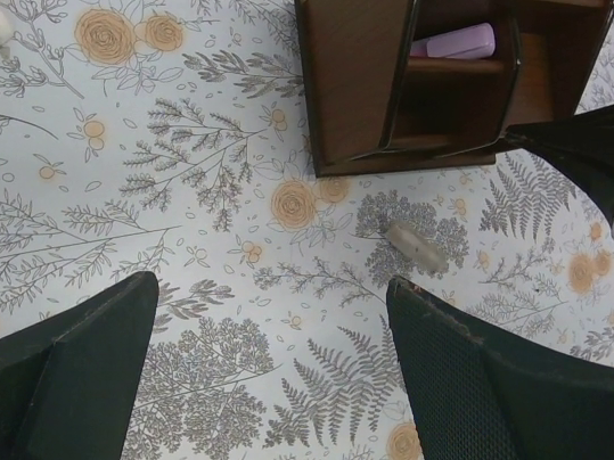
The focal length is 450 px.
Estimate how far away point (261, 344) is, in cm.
34.6
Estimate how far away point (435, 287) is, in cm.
41.6
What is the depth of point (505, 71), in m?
0.308
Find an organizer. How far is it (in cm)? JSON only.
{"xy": [389, 111], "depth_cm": 27.6}
